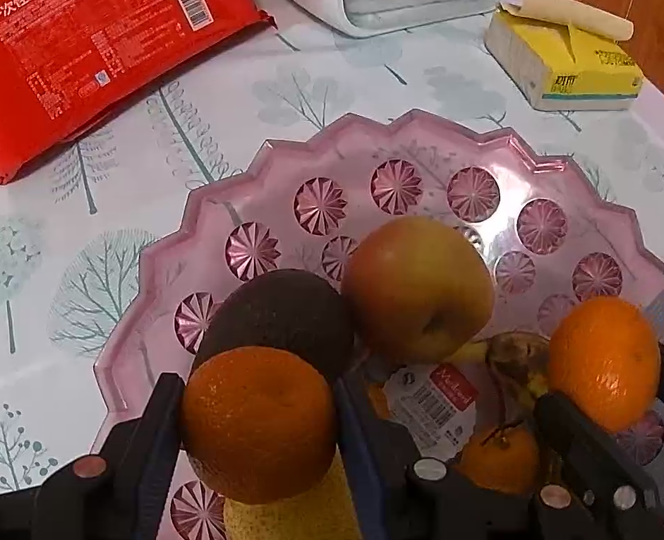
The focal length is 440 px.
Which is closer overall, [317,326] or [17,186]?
[317,326]

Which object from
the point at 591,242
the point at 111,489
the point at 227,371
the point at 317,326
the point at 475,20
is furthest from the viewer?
the point at 475,20

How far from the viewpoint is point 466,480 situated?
7.6cm

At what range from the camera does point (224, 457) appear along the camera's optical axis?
0.09 metres

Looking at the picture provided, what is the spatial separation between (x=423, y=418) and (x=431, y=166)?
0.13 m

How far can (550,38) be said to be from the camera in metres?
0.30

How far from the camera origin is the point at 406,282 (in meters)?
0.17

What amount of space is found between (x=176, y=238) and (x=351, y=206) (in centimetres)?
9.2

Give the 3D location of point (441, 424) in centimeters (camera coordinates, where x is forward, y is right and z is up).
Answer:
(20.4, 5.7, -7.6)

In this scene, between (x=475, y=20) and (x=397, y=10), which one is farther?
(x=475, y=20)

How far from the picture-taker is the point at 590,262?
0.673ft

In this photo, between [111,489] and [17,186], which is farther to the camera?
[17,186]

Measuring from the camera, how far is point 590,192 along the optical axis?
202 mm

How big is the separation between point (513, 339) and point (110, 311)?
0.23 meters

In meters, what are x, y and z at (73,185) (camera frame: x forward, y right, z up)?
(0.286, -0.196, 0.067)

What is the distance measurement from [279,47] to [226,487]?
379mm

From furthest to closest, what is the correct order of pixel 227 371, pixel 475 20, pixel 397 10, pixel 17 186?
pixel 475 20, pixel 397 10, pixel 17 186, pixel 227 371

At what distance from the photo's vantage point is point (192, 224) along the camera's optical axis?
186mm

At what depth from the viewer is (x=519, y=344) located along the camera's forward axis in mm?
198

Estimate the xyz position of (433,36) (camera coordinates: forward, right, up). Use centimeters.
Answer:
(38.4, 11.1, 23.1)

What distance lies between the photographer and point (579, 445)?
10.5 cm

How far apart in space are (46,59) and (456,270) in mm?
311

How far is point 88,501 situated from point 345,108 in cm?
31.5
